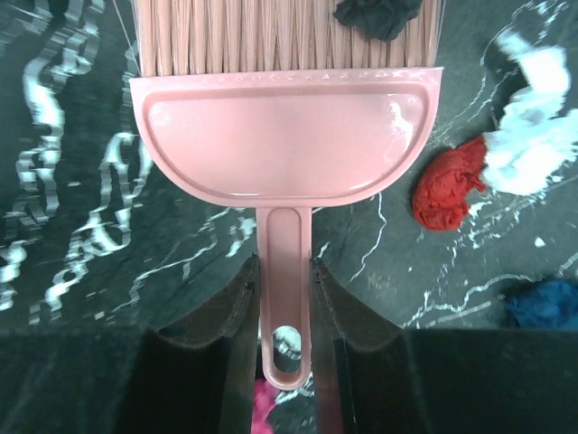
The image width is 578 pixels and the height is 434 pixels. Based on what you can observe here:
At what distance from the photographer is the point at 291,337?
0.212 meters

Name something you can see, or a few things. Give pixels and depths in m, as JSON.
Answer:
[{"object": "hand brush", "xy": [285, 136], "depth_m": 0.138}]

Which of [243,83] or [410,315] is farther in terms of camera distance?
[410,315]

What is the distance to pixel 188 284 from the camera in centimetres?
21.0

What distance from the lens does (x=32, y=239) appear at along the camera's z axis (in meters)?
0.216

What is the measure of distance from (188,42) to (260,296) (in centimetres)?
10.5

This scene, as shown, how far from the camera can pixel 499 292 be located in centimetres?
18.6

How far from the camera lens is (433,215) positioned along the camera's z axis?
162mm

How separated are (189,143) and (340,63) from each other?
0.067m

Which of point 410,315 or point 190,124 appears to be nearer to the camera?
point 190,124

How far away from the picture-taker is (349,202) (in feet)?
0.460

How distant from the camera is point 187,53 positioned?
139 mm

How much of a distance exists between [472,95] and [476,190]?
0.045m

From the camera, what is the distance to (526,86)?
155 millimetres

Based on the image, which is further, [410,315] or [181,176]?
[410,315]

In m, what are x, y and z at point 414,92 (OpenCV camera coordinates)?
(0.047, -0.048, 0.131)

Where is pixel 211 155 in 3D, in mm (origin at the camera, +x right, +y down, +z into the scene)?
(-31, -26, 143)
